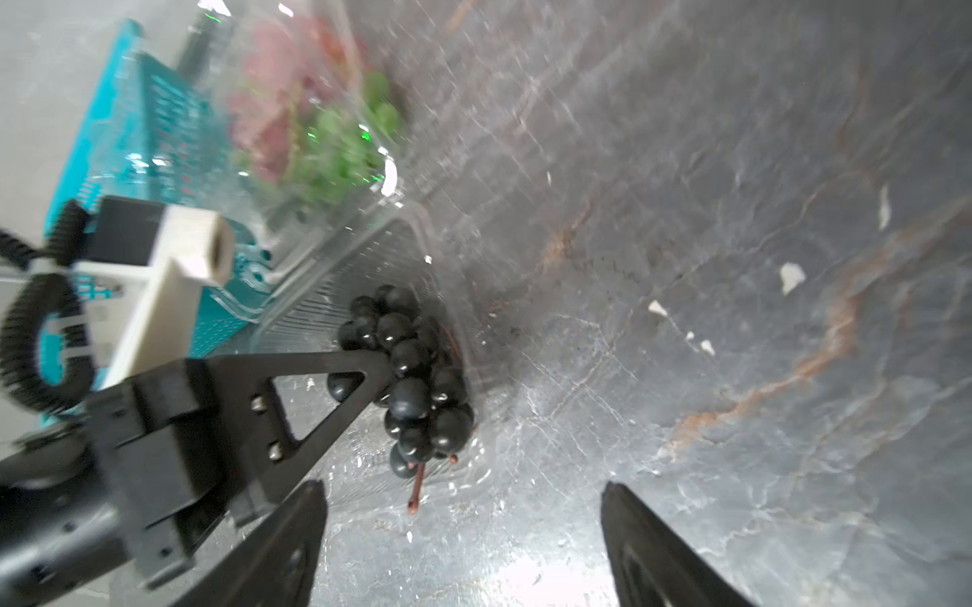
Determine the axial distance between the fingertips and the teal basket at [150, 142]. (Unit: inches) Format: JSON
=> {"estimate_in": 8.2}
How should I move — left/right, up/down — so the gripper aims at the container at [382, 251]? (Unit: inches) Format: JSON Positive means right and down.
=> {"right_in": -2.6, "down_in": -0.2}
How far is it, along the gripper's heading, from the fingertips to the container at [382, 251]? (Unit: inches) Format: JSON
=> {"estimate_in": 7.2}
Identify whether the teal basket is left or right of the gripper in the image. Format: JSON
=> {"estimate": "left"}
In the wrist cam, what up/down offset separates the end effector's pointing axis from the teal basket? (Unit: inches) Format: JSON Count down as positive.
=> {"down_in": -3.0}
